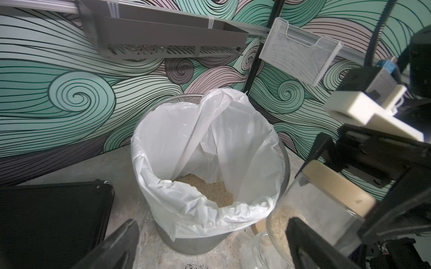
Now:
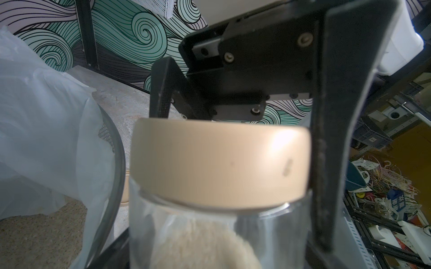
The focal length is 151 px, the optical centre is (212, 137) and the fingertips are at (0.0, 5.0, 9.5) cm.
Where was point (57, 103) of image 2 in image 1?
[253, 128]
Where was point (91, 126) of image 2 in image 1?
[271, 142]
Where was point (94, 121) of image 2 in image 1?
[273, 141]
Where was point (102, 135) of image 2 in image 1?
[275, 148]
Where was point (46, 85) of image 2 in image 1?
[254, 119]
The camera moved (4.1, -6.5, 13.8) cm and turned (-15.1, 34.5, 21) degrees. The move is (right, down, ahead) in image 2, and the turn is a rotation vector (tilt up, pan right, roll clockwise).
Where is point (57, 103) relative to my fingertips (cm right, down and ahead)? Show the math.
In image 1: (253, 128)
Lens distortion: small
With the camera's turn undone = (253, 128) rotated by (15.1, -34.5, -21) degrees = (145, 87)
Disparity in x = 145 - 57 = 88 px
Pixels from centre = 145 - 212 = -67 px
Depth = (focal length * move right - pixels from centre * move ahead) / disparity = (151 * 4.1 - (-67) * 13.8) / 88 = (619.1 - (-924.6)) / 88 = 1543.7 / 88 = 17.5 cm
Right of the camera ≈ -18.1 cm
Down from the camera ≈ -3.7 cm
Offset = (right, down, depth) - fingertips = (-18.1, -3.7, 17.5) - (0.0, 5.0, 9.5) = (-18.1, -8.7, 8.0) cm
Is that point where the fingertips would close? no
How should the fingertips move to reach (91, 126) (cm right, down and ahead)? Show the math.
In image 1: (271, 142)
Lens distortion: small
With the camera's turn undone = (271, 142) rotated by (15.1, -34.5, -21) degrees = (169, 97)
Disparity in x = 169 - 91 = 78 px
Pixels from centre = 169 - 212 = -43 px
Depth = (focal length * move right - pixels from centre * move ahead) / disparity = (151 * 4.1 - (-43) * 13.8) / 78 = (619.1 - (-593.4)) / 78 = 1212.5 / 78 = 15.5 cm
Right of the camera = (x - centre x) * depth / focal length = (91 - 212) * 15.5 / 151 = -12.4 cm
Down from the camera = (y - centre y) * depth / focal length = (126 - 137) * 15.5 / 151 = -1.1 cm
Offset = (right, down, depth) - fingertips = (-12.4, -1.1, 15.5) - (0.0, 5.0, 9.5) = (-12.4, -6.1, 6.0) cm
Is that point where the fingertips would close? no
